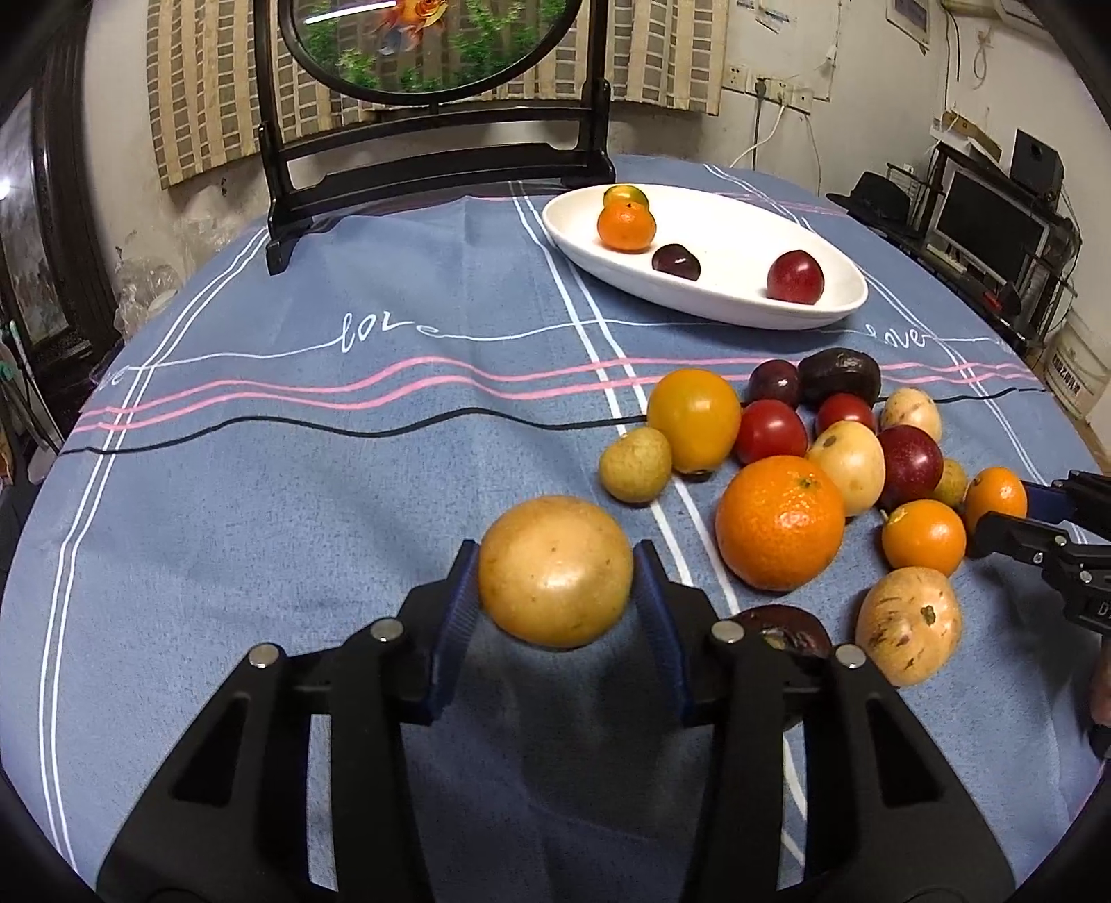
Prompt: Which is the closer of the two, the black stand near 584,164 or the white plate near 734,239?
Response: The white plate

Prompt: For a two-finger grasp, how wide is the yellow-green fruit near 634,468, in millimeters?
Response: 28 mm

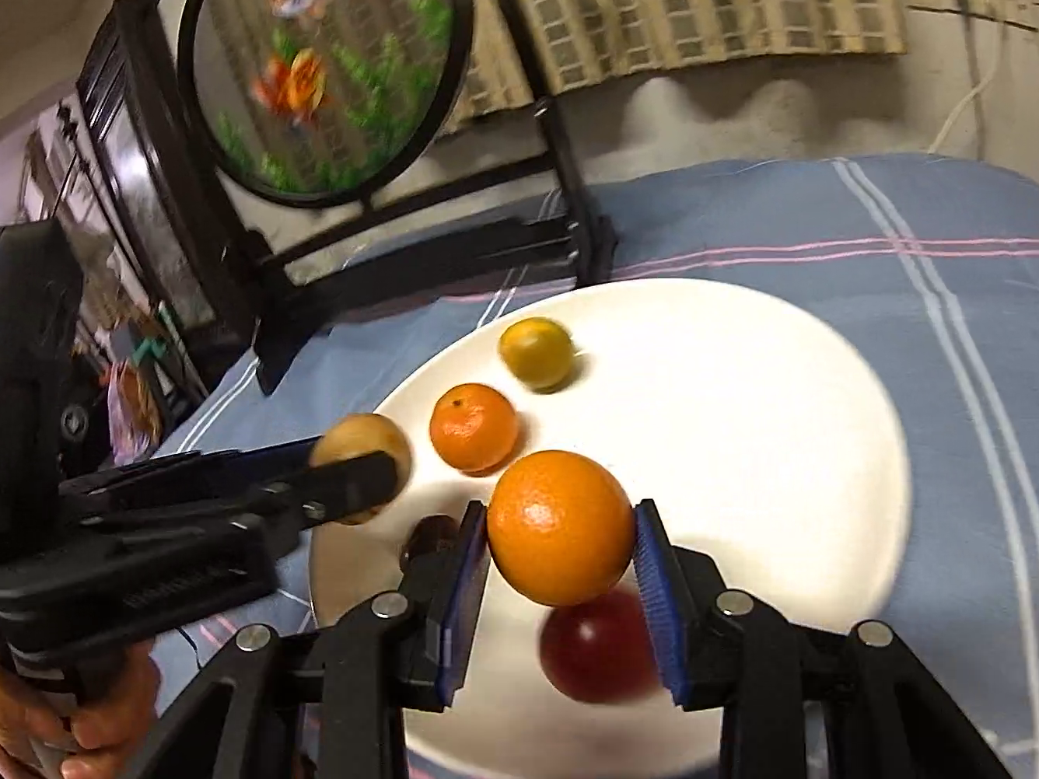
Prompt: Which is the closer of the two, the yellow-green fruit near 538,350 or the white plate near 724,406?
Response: The white plate

